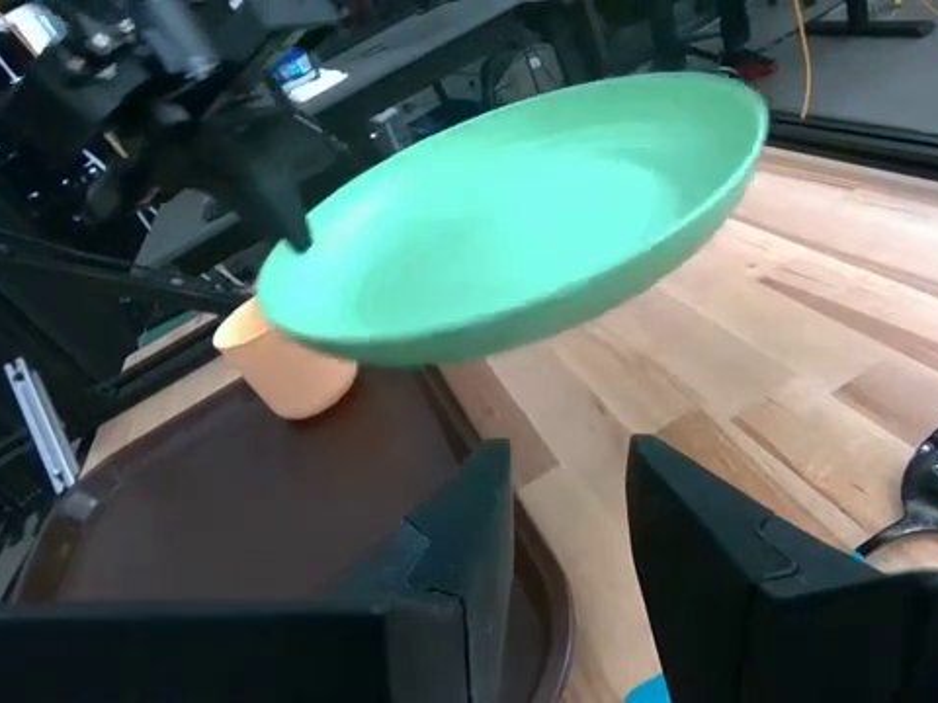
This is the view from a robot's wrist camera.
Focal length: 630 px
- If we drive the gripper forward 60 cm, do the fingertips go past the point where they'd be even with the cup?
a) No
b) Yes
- b)
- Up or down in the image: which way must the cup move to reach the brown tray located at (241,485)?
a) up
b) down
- b)
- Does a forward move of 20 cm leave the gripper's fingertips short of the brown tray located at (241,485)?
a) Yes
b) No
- a)
